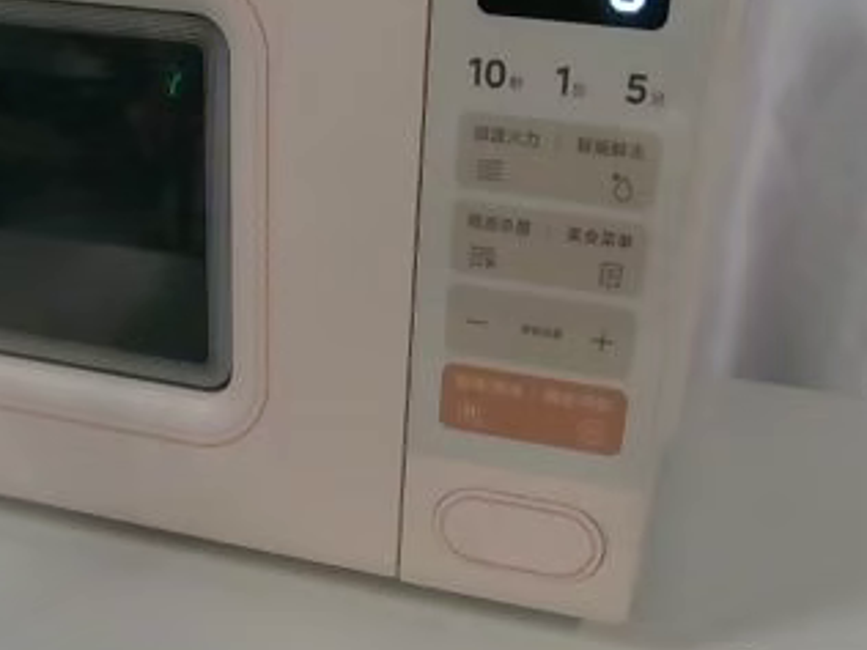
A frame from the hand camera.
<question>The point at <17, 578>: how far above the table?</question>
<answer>0.0 centimetres</answer>
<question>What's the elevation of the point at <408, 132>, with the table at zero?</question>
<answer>17.1 centimetres</answer>
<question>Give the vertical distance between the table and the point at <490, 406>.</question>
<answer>8.9 centimetres</answer>
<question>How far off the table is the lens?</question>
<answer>24.3 centimetres</answer>
